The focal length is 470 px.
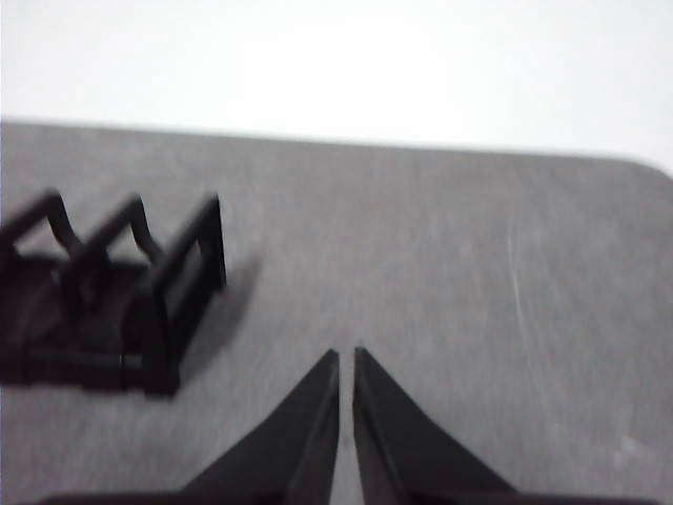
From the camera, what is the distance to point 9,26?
2.150 ft

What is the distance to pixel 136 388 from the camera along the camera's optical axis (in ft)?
0.890

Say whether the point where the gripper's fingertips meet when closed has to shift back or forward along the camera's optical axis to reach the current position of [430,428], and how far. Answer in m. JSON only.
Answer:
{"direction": "back", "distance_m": 0.041}

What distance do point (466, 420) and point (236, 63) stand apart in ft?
1.891

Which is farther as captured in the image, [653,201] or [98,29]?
[98,29]

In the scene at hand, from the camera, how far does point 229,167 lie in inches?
22.58

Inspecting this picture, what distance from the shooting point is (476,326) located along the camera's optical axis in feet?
1.110

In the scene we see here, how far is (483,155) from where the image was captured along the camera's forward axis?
66.9 centimetres

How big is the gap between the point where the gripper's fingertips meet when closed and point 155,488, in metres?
0.158

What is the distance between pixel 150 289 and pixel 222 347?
0.288 ft

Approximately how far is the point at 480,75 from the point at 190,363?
551 mm

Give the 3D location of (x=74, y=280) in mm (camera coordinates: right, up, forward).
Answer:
(-142, -15, 251)

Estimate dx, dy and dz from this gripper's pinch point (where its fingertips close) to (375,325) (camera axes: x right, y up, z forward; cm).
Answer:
(2.1, -2.3, 21.1)

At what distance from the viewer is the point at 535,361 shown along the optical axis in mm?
311

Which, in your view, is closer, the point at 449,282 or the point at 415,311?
the point at 415,311

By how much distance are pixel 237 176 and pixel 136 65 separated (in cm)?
26.9

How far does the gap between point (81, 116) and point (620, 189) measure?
0.753 m

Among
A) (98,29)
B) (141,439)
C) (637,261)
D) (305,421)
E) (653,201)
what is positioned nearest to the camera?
(305,421)

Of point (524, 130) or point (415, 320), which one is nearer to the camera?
point (415, 320)

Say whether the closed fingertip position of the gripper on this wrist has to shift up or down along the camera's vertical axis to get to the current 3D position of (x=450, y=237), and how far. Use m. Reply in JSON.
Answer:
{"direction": "up", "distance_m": 0.043}

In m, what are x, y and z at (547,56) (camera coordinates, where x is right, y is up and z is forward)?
(0.269, 0.259, 0.634)

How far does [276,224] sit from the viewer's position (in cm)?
45.6

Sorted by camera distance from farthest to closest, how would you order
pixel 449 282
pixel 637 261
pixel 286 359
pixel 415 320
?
1. pixel 637 261
2. pixel 449 282
3. pixel 415 320
4. pixel 286 359

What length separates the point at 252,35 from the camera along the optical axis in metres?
0.643

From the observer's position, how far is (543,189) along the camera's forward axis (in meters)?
0.565

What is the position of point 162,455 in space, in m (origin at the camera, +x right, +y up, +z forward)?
(-0.091, -0.102, 0.239)

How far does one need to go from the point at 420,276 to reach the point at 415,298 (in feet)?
0.104
